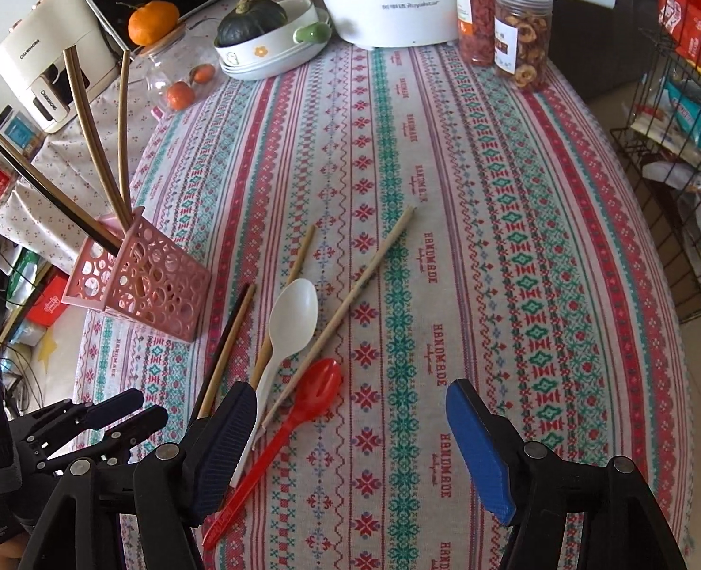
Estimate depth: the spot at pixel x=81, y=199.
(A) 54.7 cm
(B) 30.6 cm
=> A
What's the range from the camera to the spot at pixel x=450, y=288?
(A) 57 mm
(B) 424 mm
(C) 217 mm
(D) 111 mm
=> C
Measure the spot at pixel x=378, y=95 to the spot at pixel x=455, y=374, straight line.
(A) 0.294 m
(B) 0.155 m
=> A
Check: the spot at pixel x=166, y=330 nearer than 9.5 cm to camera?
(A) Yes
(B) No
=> B
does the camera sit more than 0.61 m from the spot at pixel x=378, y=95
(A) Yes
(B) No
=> B
